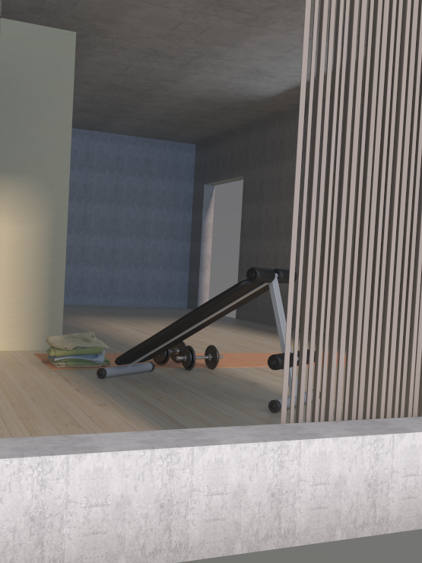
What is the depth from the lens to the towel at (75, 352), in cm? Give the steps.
Edge pixels: (47, 352), (103, 350)
True span across the line of sight: about 39.5 cm
Span in the image = sqrt((103 - 47)^2 + (352 - 350)^2) = 56 px
Focal length: about 670 px
Distance = focal length * true span / span in the image = 670 * 39.5 / 56 = 472.6 cm
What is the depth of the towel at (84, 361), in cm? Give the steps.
Edge pixels: (53, 364), (109, 361)
True span across the line of sight: about 39.7 cm
Span in the image = sqrt((109 - 53)^2 + (364 - 361)^2) = 56 px
Distance = focal length * true span / span in the image = 670 * 39.7 / 56 = 475.0 cm
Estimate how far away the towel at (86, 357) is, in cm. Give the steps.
Edge pixels: (50, 360), (105, 352)
True span across the line of sight: about 38.7 cm
Span in the image = sqrt((105 - 50)^2 + (360 - 352)^2) = 56 px
Distance = focal length * true span / span in the image = 670 * 38.7 / 56 = 463.0 cm
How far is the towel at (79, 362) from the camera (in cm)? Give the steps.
Edge pixels: (51, 364), (110, 361)
True span across the line of sight: about 41.5 cm
Span in the image = sqrt((110 - 51)^2 + (364 - 361)^2) = 59 px
Distance = focal length * true span / span in the image = 670 * 41.5 / 59 = 471.3 cm
